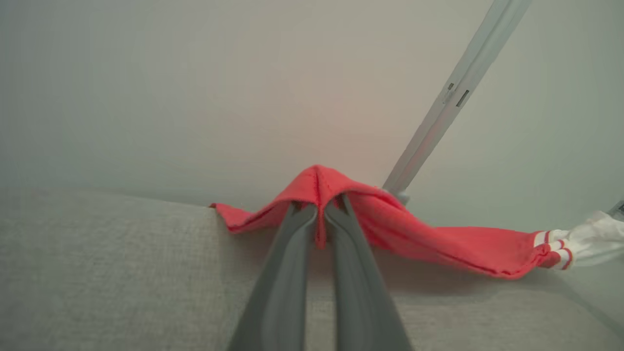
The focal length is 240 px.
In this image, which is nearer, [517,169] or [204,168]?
[204,168]

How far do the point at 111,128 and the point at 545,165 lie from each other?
97.4cm

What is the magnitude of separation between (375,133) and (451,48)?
191 mm

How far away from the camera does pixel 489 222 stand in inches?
27.50

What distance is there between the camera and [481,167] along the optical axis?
56.6 cm

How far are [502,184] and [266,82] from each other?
25.42 inches

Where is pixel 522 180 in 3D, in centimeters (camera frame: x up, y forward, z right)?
(-3.4, 61.6, 56.1)

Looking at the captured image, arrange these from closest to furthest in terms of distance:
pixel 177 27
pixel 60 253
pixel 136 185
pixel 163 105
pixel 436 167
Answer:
1. pixel 60 253
2. pixel 177 27
3. pixel 163 105
4. pixel 136 185
5. pixel 436 167

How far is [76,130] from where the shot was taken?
38.1cm

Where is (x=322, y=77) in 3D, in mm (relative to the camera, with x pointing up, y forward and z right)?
(151, 395, 18)

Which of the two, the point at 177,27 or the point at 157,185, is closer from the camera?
the point at 177,27

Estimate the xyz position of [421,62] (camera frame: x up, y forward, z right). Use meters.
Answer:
(0.181, 0.404, 0.188)

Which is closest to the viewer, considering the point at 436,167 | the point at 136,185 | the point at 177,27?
the point at 177,27

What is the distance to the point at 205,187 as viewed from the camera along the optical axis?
1.576 ft

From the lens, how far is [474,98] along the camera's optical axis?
0.459m

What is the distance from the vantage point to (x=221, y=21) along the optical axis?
1.083 feet

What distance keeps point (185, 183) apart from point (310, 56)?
337mm

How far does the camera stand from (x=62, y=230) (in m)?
0.135

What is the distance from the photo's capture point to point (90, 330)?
10.0 cm

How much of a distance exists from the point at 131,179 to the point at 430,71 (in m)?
0.586

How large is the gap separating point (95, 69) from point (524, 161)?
2.939 ft

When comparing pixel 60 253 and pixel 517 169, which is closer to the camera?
pixel 60 253

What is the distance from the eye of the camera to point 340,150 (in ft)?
1.573
